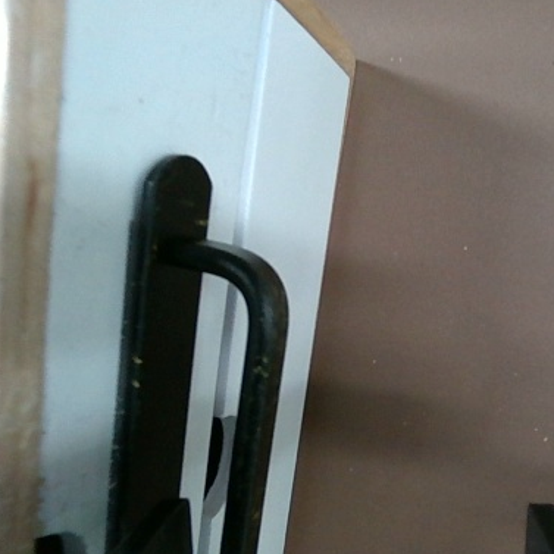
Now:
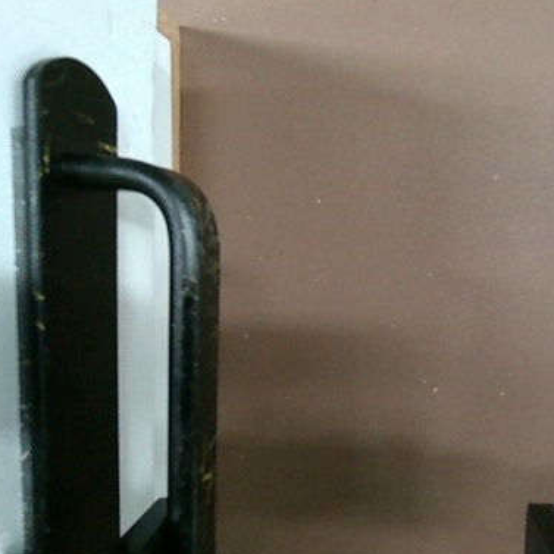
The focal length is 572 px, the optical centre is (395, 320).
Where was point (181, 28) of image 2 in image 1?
[357, 62]
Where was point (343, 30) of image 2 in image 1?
[516, 88]
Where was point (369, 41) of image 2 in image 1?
[540, 103]
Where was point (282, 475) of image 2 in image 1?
[387, 493]
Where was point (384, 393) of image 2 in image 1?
[496, 436]
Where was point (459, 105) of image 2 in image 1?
out of view
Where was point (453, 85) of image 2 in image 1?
out of view
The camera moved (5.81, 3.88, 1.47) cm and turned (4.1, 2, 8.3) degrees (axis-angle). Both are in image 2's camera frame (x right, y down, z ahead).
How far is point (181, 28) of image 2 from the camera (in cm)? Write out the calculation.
In image 1: (357, 62)
Lens distortion: small
With the camera's turn undone = (357, 62) rotated by (-4.1, -2, -8.3) degrees = (305, 118)
Parallax in x = 305 − 181 = 124 px
Pixels from centre = 305 − 395 = -90 px
Depth = (focal length × move right − pixels from centre × move ahead) ÷ parallax = (572 × 5.81 − (-90) × 1.47) ÷ 124 = (3323.32 − (-132.3)) ÷ 124 = 3455.62 ÷ 124 = 27.9 cm
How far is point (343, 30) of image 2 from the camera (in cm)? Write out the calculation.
In image 1: (516, 88)
Lens distortion: small
With the camera's turn undone = (516, 88) rotated by (-4.1, -2, -8.3) degrees = (462, 122)
Parallax in x = 462 − 343 = 119 px
Pixels from centre = 462 − 395 = 67 px
Depth = (focal length × move right − pixels from centre × move ahead) ÷ parallax = (572 × 5.81 − 67 × 1.47) ÷ 119 = (3323.32 − 98.49) ÷ 119 = 3224.83 ÷ 119 = 27.1 cm
